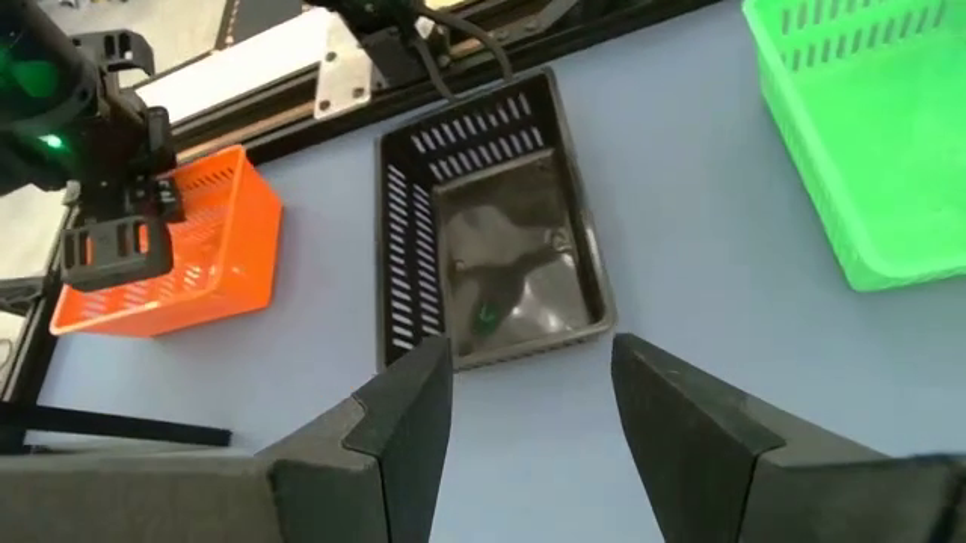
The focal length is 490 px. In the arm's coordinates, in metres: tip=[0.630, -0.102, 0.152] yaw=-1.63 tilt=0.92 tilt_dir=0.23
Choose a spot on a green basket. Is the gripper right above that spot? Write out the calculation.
Green basket: at (861, 58)
Spot straight below the gripper: (616, 459)
Offset right in the picture ≈ 0.148 m
Offset up in the picture ≈ 0.178 m
Picture right, in the arm's axes = (cos(yaw), sin(yaw)) = (cos(-1.63), sin(-1.63)) = (-0.059, -0.998)
Picture up, in the arm's axes = (-sin(yaw), cos(yaw)) = (0.998, -0.059)
Move = offset right · picture right + offset up · picture up = 0.148 · (-0.059, -0.998) + 0.178 · (0.998, -0.059) = (0.169, -0.158) m
Goal = tip + move = (0.630, -0.102) + (0.169, -0.158) = (0.799, -0.260) m
Distance to move = √(0.169² + (-0.158)²) = 0.231 m
Lined up (within 0.02 m)? 0.231 ≥ 0.02, so no
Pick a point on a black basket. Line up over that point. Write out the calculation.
Black basket: at (501, 127)
Spot straight below the gripper: (616, 459)
Offset right in the picture ≈ -0.037 m
Offset up in the picture ≈ 0.178 m
Picture right, in the arm's axes = (cos(yaw), sin(yaw)) = (cos(-1.63), sin(-1.63)) = (-0.059, -0.998)
Picture up, in the arm's axes = (-sin(yaw), cos(yaw)) = (0.998, -0.059)
Move = offset right · picture right + offset up · picture up = -0.037 · (-0.059, -0.998) + 0.178 · (0.998, -0.059) = (0.180, 0.026) m
Goal = tip + move = (0.630, -0.102) + (0.180, 0.026) = (0.810, -0.076) m
Distance to move = √(0.180² + 0.026²) = 0.182 m
Lined up before the move (within 0.02 m)? 0.182 ≥ 0.02, so no
